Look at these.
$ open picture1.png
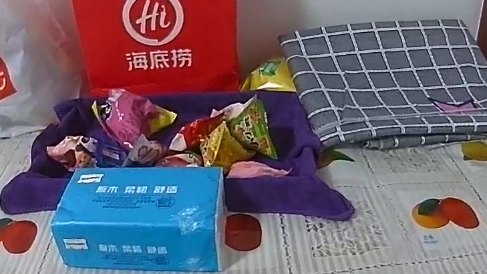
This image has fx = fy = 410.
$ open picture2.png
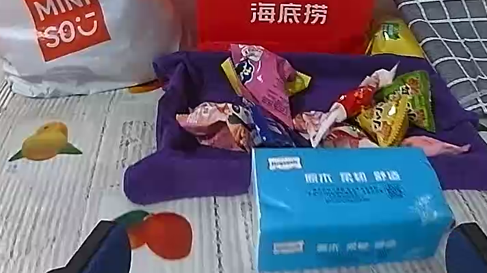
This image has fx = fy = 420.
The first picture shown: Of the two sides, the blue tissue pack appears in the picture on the left.
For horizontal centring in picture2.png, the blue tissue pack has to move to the left.
